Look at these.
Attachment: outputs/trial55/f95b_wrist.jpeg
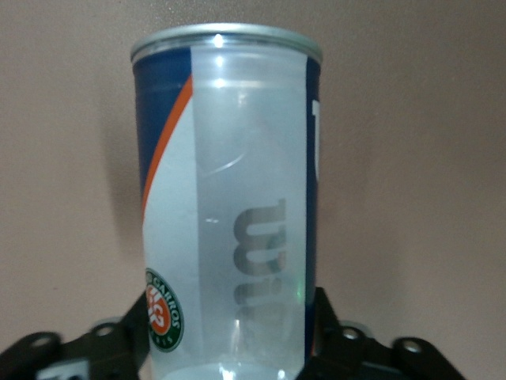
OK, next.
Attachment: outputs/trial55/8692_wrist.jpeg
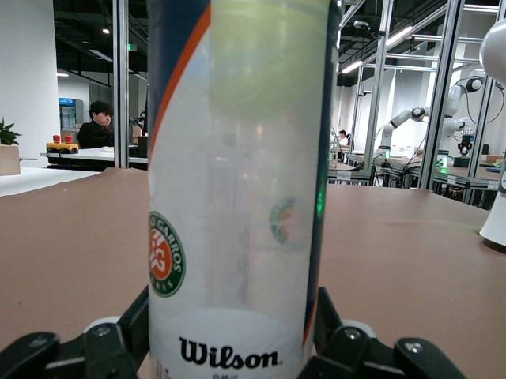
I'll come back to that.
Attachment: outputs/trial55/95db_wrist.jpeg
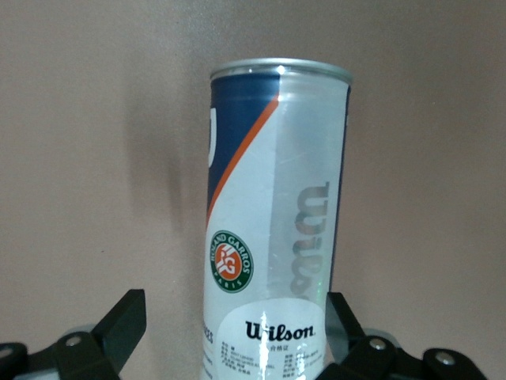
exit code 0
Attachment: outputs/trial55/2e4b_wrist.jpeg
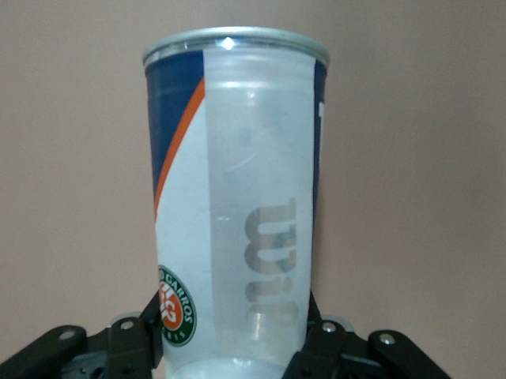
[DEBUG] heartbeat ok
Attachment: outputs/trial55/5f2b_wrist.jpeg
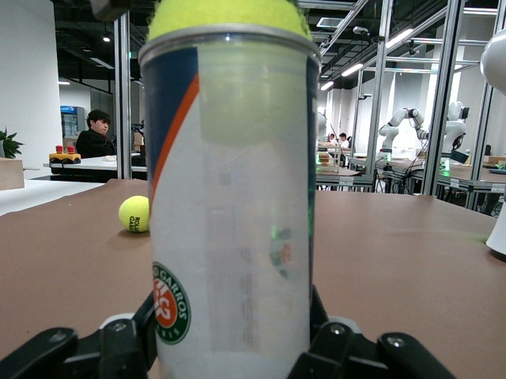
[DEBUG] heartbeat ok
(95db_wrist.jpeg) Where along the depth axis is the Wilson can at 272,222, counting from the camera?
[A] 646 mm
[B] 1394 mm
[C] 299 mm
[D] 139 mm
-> [D]
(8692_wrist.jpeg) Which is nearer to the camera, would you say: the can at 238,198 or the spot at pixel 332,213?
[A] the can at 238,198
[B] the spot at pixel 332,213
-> [A]
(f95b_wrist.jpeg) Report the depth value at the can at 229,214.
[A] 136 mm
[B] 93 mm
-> [B]
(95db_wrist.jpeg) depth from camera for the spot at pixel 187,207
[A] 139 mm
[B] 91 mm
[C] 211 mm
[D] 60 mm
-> [C]
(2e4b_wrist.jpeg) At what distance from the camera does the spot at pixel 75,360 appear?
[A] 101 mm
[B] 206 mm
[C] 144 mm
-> [A]
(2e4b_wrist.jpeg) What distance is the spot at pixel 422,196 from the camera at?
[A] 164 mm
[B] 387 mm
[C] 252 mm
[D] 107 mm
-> [C]
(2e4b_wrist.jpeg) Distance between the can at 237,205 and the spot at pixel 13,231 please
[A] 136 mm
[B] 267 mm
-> [B]
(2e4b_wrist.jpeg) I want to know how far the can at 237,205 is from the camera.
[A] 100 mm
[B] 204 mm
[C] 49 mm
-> [A]
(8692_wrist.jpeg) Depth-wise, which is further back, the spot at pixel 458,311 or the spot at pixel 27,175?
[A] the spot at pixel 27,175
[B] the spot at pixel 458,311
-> [A]
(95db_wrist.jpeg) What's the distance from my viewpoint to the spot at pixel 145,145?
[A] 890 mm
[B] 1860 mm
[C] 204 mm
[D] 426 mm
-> [C]
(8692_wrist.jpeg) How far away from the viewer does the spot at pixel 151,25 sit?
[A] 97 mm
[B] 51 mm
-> [A]
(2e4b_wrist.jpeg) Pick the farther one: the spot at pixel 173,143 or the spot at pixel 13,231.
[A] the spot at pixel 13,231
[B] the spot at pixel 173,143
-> [A]
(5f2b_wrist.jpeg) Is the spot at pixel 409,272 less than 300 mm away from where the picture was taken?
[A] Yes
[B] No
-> [B]
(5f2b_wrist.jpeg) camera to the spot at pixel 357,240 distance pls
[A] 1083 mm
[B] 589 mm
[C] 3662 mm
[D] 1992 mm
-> [B]
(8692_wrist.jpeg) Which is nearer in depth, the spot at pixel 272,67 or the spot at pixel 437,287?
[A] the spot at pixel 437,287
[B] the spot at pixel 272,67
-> [B]
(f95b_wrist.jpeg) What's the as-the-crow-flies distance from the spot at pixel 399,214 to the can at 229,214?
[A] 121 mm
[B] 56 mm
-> [A]
